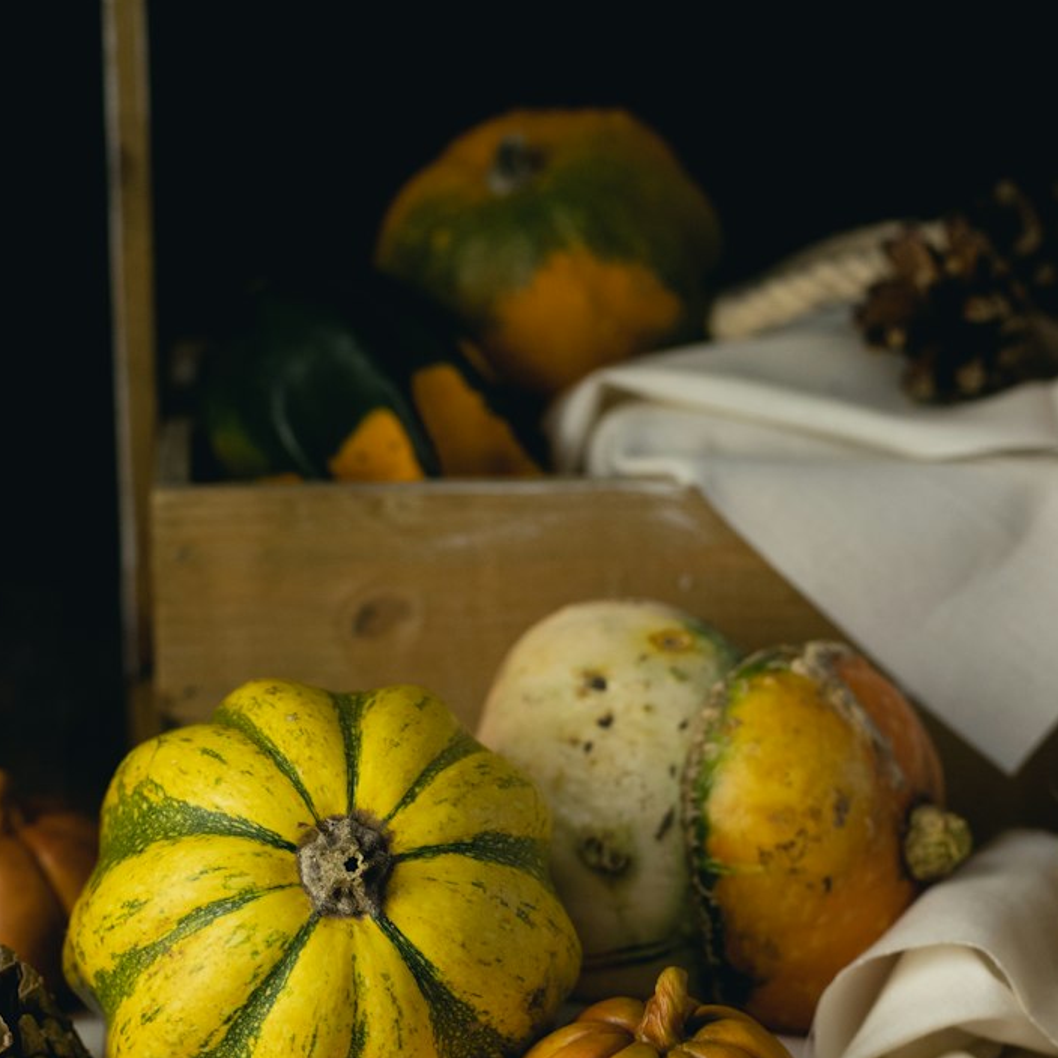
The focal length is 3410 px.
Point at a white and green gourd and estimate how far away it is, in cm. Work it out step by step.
Pixel: (612, 770)
Opposite edges: (598, 603), (630, 991)
Apparent size = √((630 − 598)² + (991 − 603)²) = 389 px
Real size ≈ 10.8 cm
Depth = focal length × real size / apparent size = 3410 × 10.8 / 389 = 94.7 cm
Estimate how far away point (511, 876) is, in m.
0.864
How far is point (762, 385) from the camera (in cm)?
107.8
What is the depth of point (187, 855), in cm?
85.2
